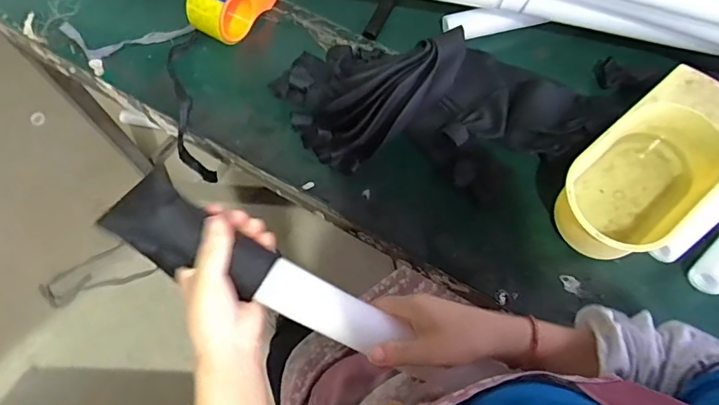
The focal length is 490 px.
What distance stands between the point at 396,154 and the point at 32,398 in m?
1.249

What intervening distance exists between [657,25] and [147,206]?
0.764 metres

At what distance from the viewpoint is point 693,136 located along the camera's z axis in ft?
2.255

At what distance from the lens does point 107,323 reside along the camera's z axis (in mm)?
1360

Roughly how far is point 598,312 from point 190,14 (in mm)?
714

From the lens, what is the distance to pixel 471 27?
847 millimetres

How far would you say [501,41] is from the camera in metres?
0.849

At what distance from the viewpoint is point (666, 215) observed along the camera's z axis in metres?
0.685

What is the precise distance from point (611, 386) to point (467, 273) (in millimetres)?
345

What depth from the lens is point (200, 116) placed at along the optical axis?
76.1 centimetres

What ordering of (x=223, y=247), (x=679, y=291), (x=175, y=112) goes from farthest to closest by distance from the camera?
1. (x=175, y=112)
2. (x=679, y=291)
3. (x=223, y=247)

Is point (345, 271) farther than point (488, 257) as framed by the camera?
Yes

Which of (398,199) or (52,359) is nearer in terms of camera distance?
(398,199)

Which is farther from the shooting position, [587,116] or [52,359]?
[52,359]

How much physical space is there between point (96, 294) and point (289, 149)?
3.190 feet

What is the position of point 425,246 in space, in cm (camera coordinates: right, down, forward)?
(9.3, 6.2, 68.7)

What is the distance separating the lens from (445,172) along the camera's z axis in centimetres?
70.7

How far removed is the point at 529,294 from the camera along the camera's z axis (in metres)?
0.641

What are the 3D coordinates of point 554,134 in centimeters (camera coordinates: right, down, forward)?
(28.7, -10.0, 71.9)

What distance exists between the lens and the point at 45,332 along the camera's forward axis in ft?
4.514

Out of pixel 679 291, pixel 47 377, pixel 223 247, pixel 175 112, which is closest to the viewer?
pixel 223 247

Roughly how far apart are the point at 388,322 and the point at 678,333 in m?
0.262

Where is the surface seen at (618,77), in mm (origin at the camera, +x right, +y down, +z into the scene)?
(413, -199, 778)
